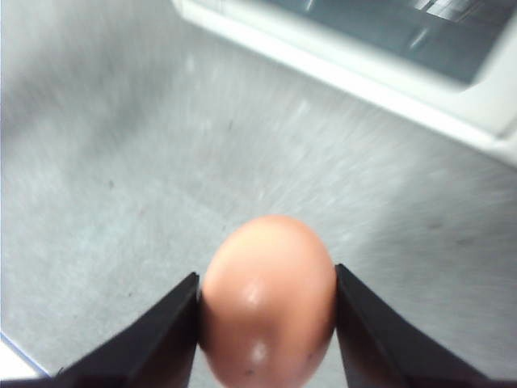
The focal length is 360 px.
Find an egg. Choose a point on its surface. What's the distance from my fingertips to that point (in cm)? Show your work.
Where the fingertips would meet: at (267, 280), depth: about 12.3 cm
Egg: at (268, 297), depth: about 9.3 cm
Forward = object depth - fingertip depth = 9.3 - 12.3 = -3.0 cm
Right of the fingertips: about 0.0 cm
Down from the fingertips: about -0.3 cm
Straight-line distance = sqrt(forward^2 + right^2 + down^2) = sqrt((-3.0)^2 + 0.0^2 + (-0.3)^2) = 3.0 cm
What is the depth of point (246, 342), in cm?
9.1
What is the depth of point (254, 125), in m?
0.33
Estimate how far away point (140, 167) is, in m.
0.33
